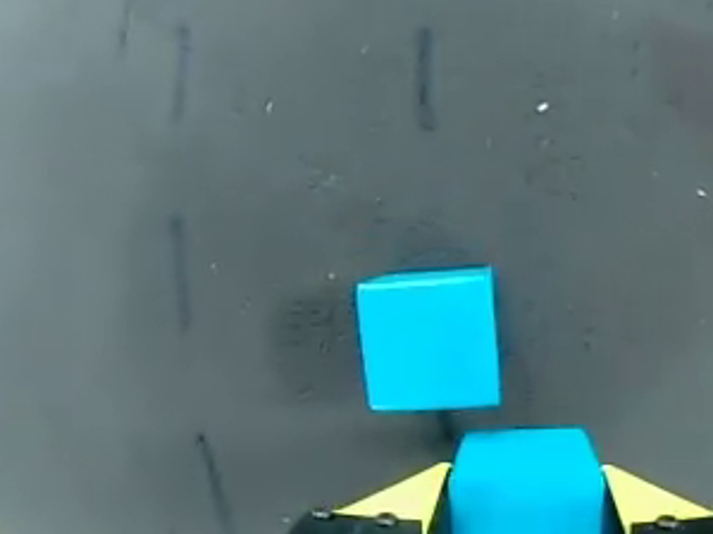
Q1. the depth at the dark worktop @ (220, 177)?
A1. 0.155 m

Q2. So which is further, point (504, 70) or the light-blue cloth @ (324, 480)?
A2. This photo doesn't show any light-blue cloth.

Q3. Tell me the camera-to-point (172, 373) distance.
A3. 0.163 m

